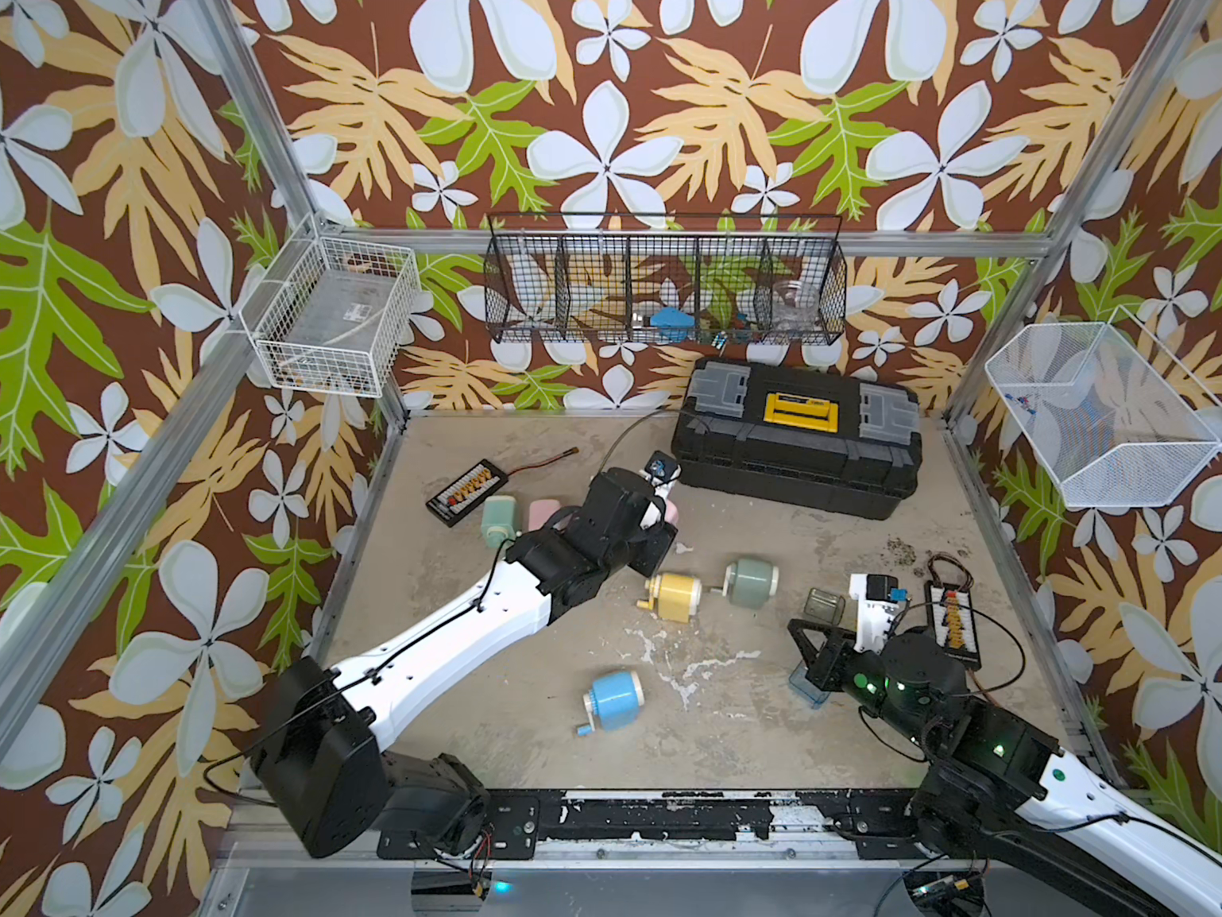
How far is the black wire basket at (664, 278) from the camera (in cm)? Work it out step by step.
Physical span: about 20.8 cm
Endpoints: (664, 342), (665, 215)
Span in the image = sqrt((665 - 664)^2 + (342 - 215)^2) = 127 px
Focal length: about 580 px
Distance from the camera = focal length * physical span / span in the image = 580 * 20.8 / 127 = 95.0 cm
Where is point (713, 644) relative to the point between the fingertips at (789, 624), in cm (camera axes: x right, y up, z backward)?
-7.9, -7.5, -16.2
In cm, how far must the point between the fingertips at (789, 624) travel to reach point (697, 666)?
20.1
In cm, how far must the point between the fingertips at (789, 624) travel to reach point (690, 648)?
20.9
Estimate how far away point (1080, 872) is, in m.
0.564
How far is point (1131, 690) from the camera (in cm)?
80.3
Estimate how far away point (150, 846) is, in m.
0.637
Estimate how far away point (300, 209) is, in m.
0.893
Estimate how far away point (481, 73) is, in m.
0.775
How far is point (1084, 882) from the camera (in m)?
0.559
